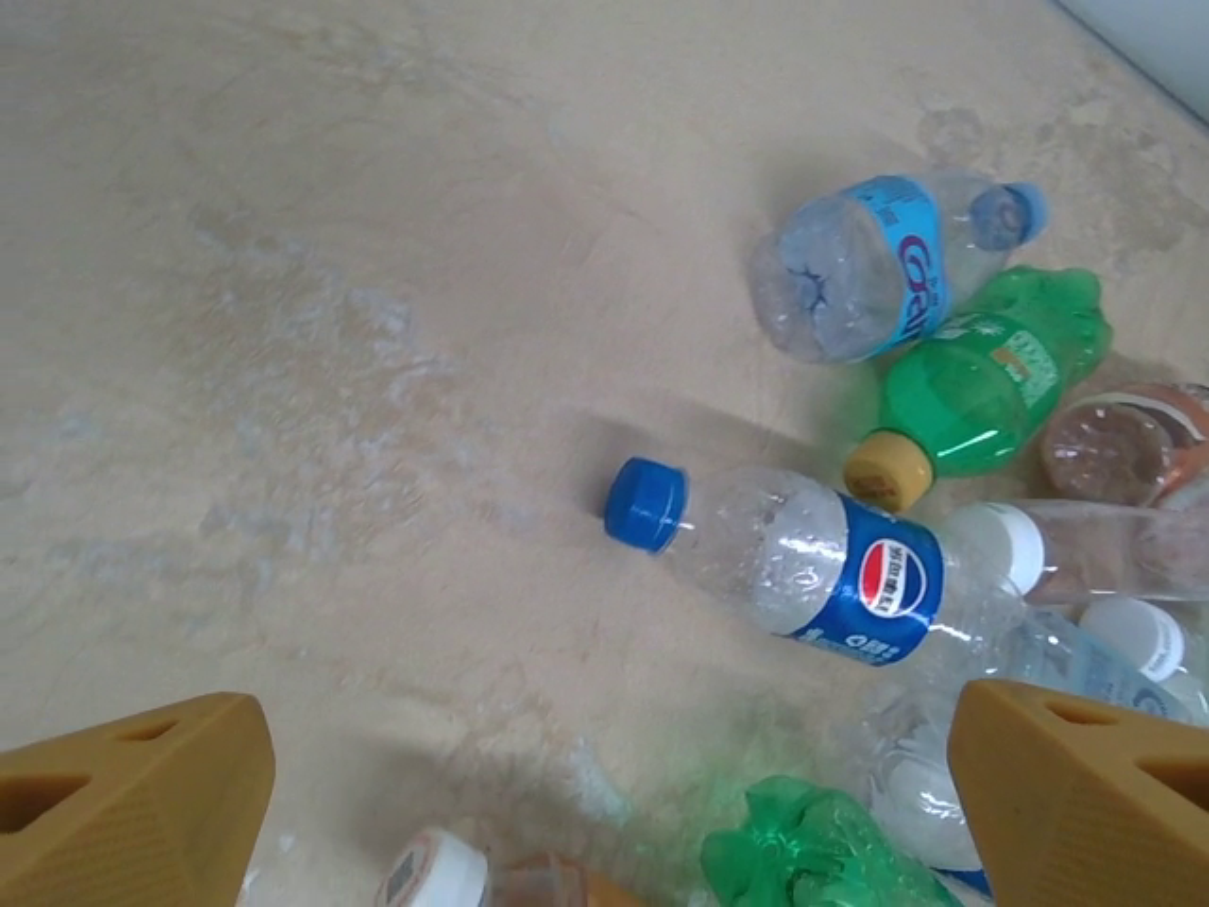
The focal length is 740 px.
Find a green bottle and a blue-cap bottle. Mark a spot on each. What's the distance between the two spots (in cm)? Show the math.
Green bottle: at (973, 388), depth ≈ 29.1 cm
Blue-cap bottle: at (813, 569), depth ≈ 24.3 cm
Difference across the image ≈ 10.1 cm
Depth difference = 29.1 − 24.3 = 4.8 cm
Total distance = √(difference across the image² + depth difference²) = √(10.1² + 4.8²) = 11.2 cm
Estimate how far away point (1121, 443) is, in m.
0.342
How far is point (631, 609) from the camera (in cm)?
26.8
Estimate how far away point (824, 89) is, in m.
0.358
